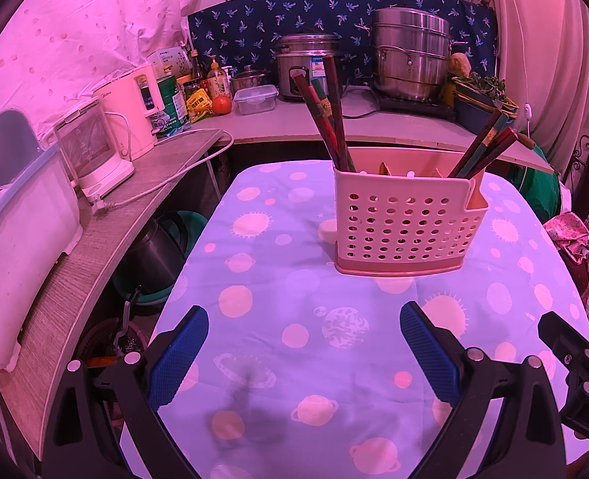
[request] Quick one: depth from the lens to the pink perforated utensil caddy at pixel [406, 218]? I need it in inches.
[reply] 9.1
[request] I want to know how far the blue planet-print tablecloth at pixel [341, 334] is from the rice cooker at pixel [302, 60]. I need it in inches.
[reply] 31.6
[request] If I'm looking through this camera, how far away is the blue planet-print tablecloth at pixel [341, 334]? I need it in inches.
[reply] 9.9
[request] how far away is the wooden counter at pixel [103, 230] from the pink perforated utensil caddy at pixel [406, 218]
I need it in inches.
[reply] 18.1
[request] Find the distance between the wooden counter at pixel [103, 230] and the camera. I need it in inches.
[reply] 12.9
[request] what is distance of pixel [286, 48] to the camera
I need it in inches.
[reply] 25.4
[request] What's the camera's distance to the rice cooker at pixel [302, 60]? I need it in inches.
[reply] 25.5
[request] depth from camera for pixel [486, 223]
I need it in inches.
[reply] 13.0
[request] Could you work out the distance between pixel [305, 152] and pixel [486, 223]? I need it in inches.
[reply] 19.1
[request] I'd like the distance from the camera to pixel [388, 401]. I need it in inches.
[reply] 7.4
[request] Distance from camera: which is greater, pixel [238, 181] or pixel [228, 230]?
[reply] pixel [238, 181]
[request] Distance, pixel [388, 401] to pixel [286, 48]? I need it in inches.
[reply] 37.0
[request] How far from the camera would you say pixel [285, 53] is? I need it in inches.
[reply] 25.8
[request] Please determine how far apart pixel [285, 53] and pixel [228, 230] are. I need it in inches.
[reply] 26.8
